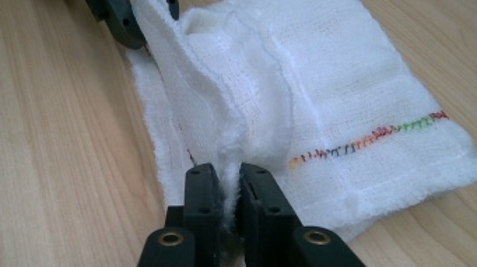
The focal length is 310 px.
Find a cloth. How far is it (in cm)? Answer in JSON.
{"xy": [339, 90], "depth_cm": 12.0}
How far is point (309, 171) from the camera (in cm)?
10.3
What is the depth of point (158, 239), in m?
0.066
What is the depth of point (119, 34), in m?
0.129
